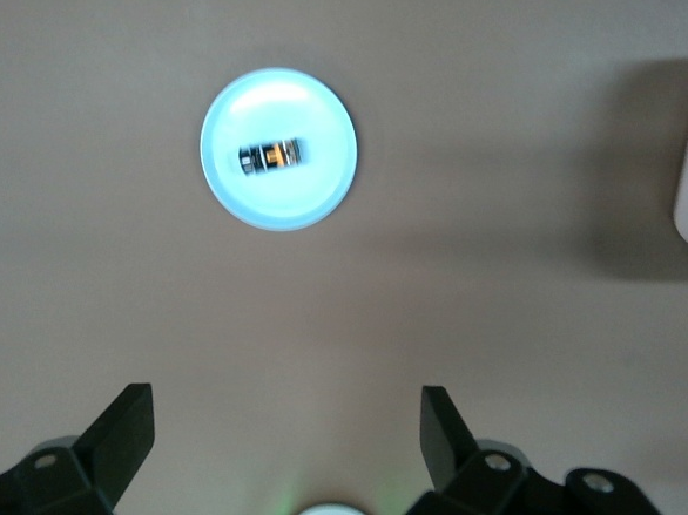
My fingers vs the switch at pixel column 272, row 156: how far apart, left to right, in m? left by 0.040 metres
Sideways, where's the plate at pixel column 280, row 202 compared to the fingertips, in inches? left by 1.4 inches
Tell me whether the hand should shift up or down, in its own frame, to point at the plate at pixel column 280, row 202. up
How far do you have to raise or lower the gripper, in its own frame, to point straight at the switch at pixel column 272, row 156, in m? up by 0.124 metres
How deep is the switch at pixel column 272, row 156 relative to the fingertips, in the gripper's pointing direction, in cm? about 36.7 centimetres
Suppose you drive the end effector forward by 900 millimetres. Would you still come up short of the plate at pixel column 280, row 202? no
